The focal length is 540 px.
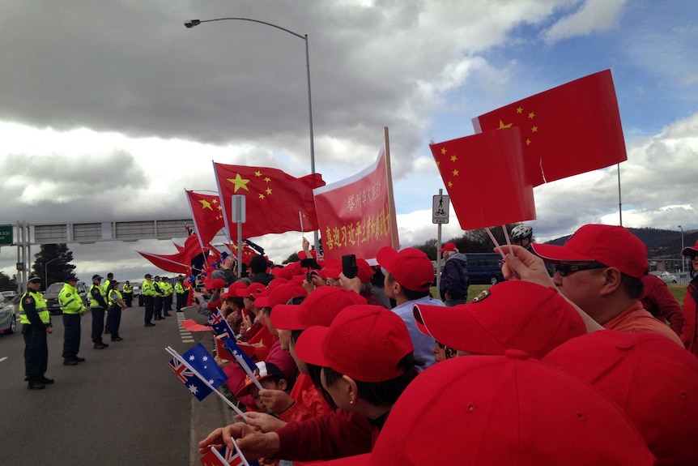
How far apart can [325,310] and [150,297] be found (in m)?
21.7

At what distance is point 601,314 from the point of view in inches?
93.7

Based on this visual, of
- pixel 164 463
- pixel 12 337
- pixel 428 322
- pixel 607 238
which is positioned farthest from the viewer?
pixel 12 337

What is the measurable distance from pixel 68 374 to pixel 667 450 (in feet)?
37.9

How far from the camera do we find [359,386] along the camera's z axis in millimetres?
2027

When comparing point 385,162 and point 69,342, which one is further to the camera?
point 69,342

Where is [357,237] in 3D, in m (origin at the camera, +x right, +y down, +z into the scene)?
(0.09, 0.04, 5.45)

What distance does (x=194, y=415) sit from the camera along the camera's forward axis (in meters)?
7.24

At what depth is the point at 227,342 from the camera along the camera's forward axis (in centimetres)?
303

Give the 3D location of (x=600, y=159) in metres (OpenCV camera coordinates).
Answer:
(1.33, -0.39, 2.87)

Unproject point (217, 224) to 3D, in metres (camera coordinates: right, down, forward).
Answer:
(-2.87, -0.19, 11.79)

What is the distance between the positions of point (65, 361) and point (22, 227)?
107ft

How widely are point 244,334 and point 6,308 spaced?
16405 millimetres

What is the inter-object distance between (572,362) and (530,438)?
0.58m

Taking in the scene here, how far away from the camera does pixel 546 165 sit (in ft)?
9.86

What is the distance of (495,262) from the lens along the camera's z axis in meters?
40.5

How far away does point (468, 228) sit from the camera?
2643 millimetres

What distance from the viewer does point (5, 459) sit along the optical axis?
18.6 feet

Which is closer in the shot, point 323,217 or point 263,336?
point 263,336

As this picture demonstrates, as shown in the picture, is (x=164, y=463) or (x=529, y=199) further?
(x=164, y=463)

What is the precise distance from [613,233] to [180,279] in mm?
32544

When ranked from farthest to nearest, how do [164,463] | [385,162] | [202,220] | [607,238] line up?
[202,220]
[164,463]
[385,162]
[607,238]

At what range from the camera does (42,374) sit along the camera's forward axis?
30.9ft
